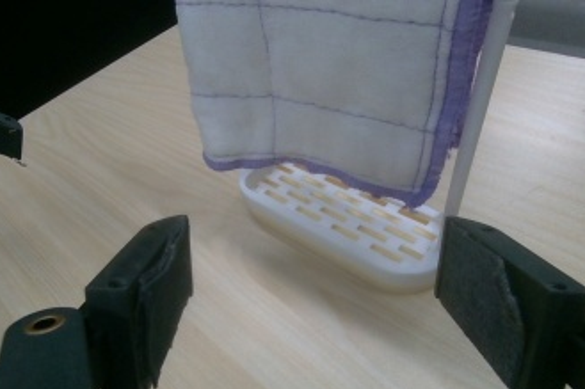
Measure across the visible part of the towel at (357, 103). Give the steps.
True size ≈ 13.8 cm
Edges: (192, 103), (466, 103)
Size in the image = 466 - 192 = 274 px
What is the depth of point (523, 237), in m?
0.253
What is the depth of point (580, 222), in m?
0.252
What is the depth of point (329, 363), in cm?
22.3
